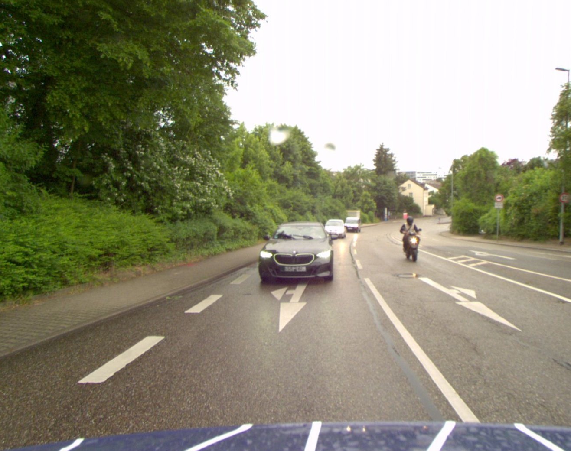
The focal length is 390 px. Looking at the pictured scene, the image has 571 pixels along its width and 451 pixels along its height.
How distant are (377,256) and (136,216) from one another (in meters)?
9.61

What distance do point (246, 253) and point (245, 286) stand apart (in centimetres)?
692

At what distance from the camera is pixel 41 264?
24.4 ft

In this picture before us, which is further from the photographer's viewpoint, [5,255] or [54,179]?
[54,179]

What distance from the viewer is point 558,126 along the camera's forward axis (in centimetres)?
2071

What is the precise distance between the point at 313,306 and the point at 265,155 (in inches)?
1297

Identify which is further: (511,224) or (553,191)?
(511,224)

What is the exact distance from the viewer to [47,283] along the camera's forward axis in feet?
25.3

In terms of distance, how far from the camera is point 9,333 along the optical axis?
6093 mm

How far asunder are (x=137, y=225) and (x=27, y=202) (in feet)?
8.53

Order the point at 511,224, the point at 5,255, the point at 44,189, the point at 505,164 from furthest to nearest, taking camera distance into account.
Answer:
the point at 505,164 → the point at 511,224 → the point at 44,189 → the point at 5,255

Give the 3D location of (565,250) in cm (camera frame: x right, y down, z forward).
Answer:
(1462, 129, 1932)

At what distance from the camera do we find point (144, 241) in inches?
433

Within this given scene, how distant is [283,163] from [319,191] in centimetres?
1300

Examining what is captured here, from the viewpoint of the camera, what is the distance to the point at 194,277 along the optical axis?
36.1ft

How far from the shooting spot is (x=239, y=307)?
7.79 metres

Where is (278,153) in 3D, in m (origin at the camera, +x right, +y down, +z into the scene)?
(-0.55, -8.54, 46.90)

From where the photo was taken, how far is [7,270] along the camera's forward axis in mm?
6957

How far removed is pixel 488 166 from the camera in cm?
4542

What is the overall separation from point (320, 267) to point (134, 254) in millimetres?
4685

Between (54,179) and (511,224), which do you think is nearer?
(54,179)

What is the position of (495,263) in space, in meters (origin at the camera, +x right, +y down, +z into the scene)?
(7.87, 1.42, 14.05)

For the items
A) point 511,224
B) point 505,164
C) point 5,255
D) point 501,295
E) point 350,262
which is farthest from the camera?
point 505,164
